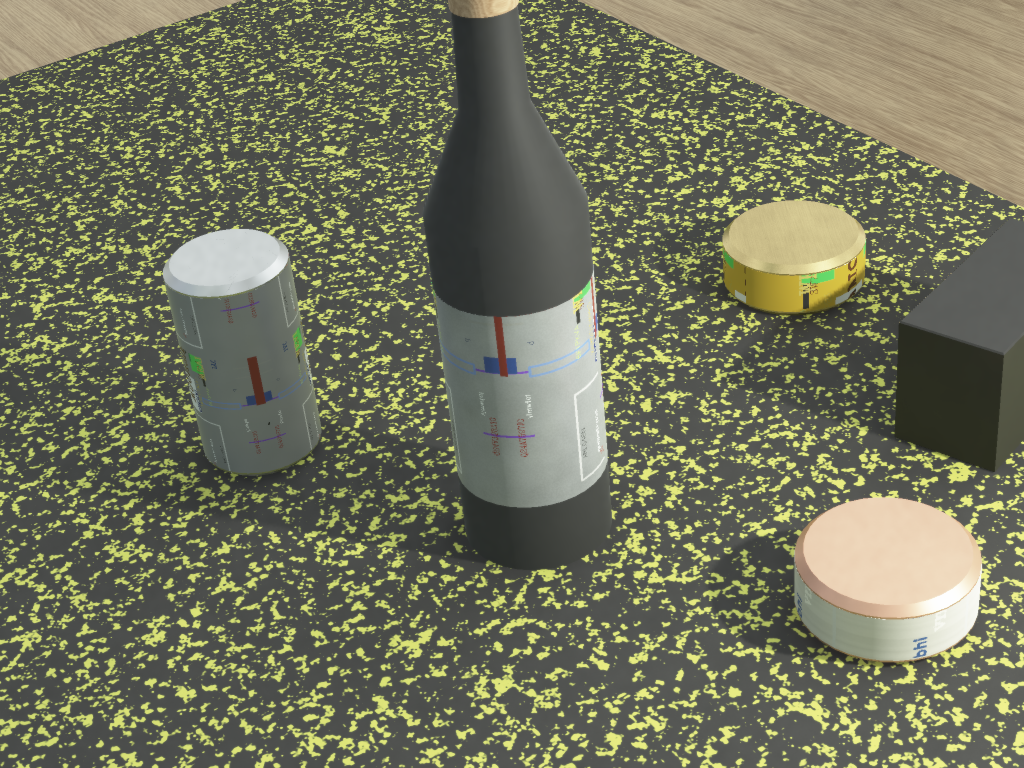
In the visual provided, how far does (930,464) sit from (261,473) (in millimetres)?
356

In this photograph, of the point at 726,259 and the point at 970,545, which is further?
the point at 726,259

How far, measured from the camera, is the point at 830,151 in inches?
48.10

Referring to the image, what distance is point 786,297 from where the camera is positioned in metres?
1.047

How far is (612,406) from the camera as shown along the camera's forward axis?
0.998m

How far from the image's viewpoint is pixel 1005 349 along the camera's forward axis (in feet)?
2.887

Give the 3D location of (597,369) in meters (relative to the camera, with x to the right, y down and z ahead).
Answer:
(0.041, -0.007, 0.852)

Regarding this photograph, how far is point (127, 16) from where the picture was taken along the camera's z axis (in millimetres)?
3408

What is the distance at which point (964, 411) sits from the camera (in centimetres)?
91.1

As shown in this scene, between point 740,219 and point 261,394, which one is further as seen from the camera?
point 740,219

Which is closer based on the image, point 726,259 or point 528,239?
point 528,239

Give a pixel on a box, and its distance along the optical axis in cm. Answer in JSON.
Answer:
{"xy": [967, 357], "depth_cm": 89.3}

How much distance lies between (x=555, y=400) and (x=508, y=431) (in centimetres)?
2.7

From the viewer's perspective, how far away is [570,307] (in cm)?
81.4

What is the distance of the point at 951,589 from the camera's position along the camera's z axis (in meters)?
0.798

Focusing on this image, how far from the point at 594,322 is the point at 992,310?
21.8 cm

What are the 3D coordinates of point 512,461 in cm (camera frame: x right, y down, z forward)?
(0.0, 3.7, 85.1)

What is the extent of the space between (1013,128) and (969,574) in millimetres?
2042
